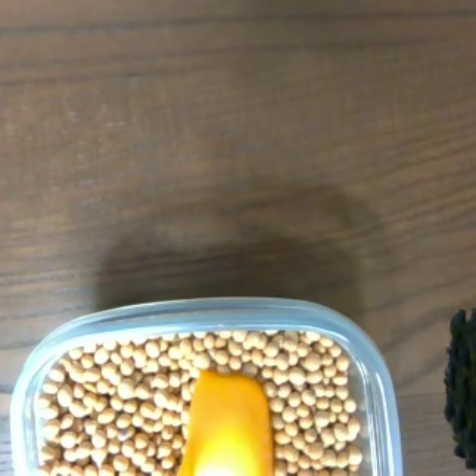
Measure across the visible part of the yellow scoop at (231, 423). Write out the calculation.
Actual size ~ 3.3 cm
Edge pixels: (189, 423), (268, 423)
Size in pixels = 268 - 189 = 79 px
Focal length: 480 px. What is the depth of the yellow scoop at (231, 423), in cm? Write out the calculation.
Depth = focal length * actual size / size in pixels = 480 * 3.3 / 79 = 20.1 cm
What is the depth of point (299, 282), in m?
0.265
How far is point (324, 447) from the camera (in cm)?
20.9
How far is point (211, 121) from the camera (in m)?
0.265
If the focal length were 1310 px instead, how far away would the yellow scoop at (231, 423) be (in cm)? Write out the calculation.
Depth = focal length * actual size / size in pixels = 1310 * 3.3 / 79 = 54.7 cm
